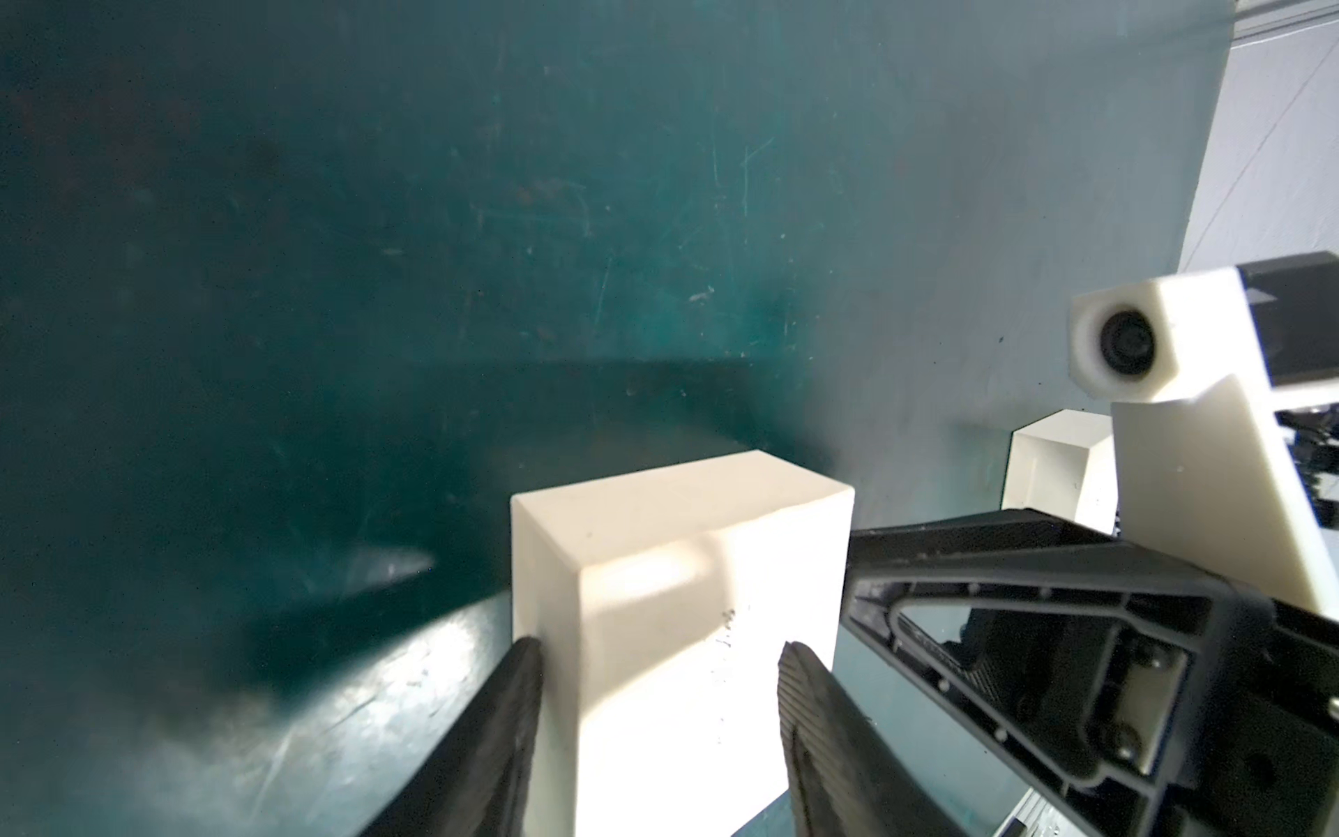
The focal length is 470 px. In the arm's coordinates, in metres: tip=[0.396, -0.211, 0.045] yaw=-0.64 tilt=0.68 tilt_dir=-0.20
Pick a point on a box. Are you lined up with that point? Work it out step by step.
Box: pixel (673, 580)
Where the gripper would land if it went straight down: (663, 671)
Offset right in the picture: about -0.002 m
Offset up in the picture: about 0.022 m
Picture right, in the arm's axes = (cos(yaw), sin(yaw)) = (cos(-0.64), sin(-0.64)) = (0.802, -0.597)
Picture up, in the arm's axes = (-sin(yaw), cos(yaw)) = (0.597, 0.802)
Move = offset right * picture right + offset up * picture up = -0.002 * (0.802, -0.597) + 0.022 * (0.597, 0.802) = (0.012, 0.019) m
Goal = tip + move = (0.396, -0.211) + (0.012, 0.019) = (0.408, -0.192) m
Distance to move = sqrt(0.012^2 + 0.019^2) = 0.022 m
Lined up (within 0.02 m)? 0.022 >= 0.02, so no
